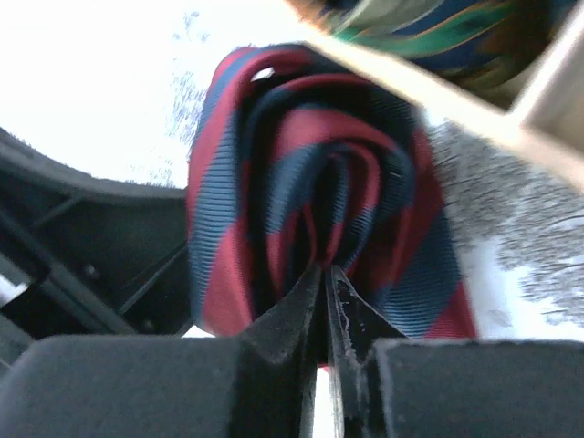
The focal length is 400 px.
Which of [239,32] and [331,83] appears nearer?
[331,83]

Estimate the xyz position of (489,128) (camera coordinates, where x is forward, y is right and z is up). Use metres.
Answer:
(0.085, 0.044, 0.020)

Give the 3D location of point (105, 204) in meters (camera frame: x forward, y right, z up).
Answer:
(0.143, -0.065, 0.005)

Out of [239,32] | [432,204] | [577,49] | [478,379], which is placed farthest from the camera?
[239,32]

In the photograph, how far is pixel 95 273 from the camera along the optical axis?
0.475ft

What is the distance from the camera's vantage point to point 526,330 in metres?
0.13

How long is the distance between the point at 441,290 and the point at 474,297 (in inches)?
0.61

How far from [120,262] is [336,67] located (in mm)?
103

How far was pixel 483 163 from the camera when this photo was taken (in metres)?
0.13

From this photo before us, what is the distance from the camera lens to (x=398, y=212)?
0.415 ft

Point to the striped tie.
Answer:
(318,183)

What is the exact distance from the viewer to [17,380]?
0.03 metres

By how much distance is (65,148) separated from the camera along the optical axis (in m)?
0.33

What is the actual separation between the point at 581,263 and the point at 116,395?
134 mm

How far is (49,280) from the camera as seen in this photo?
0.13 m

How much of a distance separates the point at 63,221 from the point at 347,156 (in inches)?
3.79

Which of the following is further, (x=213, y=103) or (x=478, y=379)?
(x=213, y=103)

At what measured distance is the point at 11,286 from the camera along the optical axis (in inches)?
4.64
